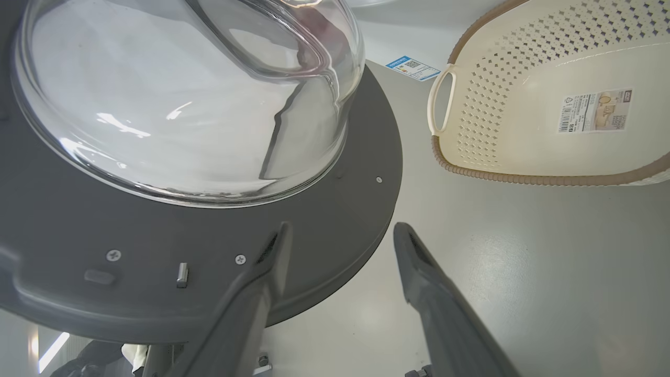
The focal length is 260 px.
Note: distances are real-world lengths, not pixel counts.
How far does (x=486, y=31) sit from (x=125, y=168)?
0.457 m

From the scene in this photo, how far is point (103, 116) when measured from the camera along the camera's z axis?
14.9 cm

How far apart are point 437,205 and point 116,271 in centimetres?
54.0

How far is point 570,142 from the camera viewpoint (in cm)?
35.1

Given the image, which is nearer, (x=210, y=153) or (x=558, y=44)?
(x=210, y=153)

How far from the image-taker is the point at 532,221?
0.393m

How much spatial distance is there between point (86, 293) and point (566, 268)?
1.650ft

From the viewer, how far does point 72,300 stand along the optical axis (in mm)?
128

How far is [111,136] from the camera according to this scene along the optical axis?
0.500 feet

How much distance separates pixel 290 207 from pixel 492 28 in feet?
1.265

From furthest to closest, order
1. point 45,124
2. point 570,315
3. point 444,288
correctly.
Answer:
point 570,315, point 45,124, point 444,288

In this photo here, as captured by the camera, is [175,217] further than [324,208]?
No

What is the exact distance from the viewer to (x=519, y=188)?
0.416m

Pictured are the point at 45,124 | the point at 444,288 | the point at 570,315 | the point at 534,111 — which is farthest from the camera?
the point at 534,111

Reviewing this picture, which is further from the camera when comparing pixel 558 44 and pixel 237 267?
pixel 558 44

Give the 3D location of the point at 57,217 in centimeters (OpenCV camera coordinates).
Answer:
(-15.4, 0.4, 13.8)

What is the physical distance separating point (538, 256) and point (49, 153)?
21.27 inches

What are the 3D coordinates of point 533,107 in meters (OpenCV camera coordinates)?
(0.319, -0.166, 0.400)

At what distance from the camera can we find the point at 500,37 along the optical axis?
0.358 meters

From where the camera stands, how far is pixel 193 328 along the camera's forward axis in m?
0.150

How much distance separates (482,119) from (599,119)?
150mm

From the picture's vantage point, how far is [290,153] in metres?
0.200

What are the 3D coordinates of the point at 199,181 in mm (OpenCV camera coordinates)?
(-92, -20, 176)
